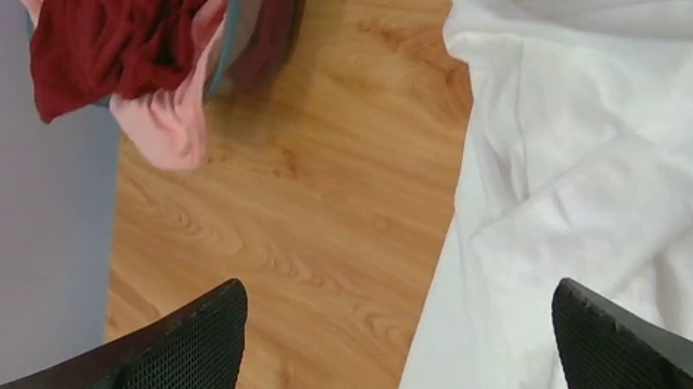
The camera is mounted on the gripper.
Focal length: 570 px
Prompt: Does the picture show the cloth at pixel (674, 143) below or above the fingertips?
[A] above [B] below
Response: [A] above

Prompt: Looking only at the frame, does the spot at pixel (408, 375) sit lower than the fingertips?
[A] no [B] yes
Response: [B] yes

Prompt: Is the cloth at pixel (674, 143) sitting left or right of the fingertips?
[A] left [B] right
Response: [B] right

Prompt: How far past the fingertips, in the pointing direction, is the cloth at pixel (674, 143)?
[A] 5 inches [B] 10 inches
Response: [A] 5 inches

